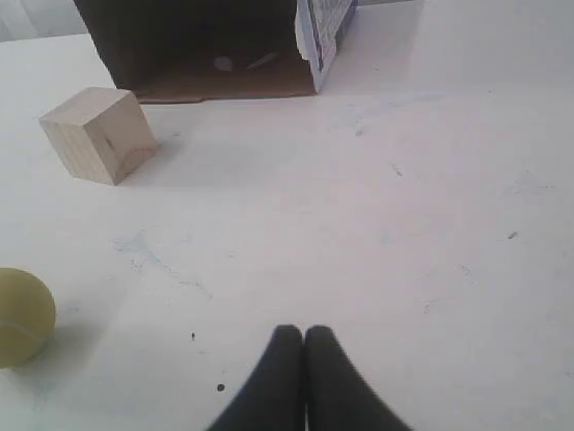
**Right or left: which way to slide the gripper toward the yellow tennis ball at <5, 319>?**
left

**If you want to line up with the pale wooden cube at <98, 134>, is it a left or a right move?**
left

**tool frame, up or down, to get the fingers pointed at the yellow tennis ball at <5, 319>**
down

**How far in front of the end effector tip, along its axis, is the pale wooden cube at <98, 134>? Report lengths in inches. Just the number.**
13.2

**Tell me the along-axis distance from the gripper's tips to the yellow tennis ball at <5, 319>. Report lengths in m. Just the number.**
0.147

